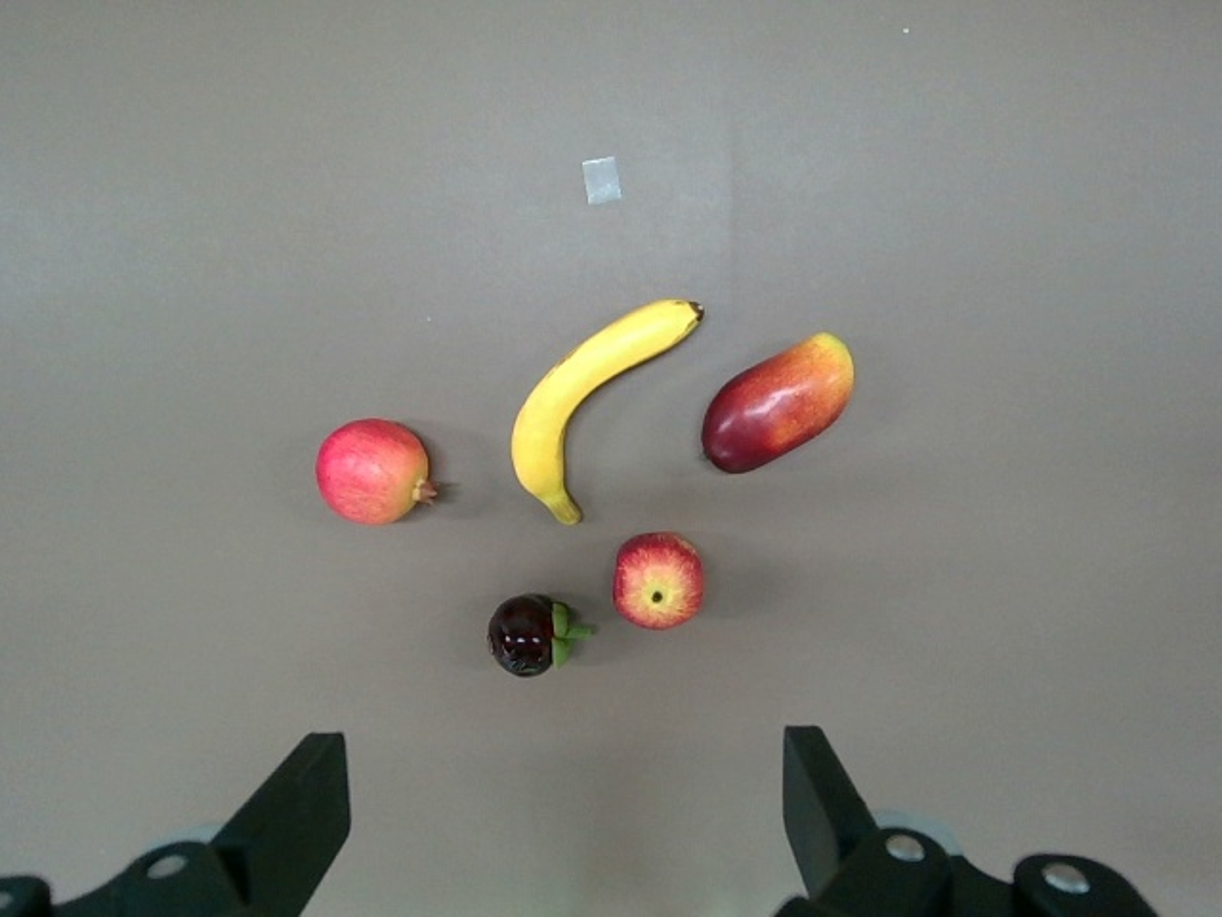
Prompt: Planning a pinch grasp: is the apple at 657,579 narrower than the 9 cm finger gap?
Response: yes

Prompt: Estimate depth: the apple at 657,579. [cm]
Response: 52.7 cm

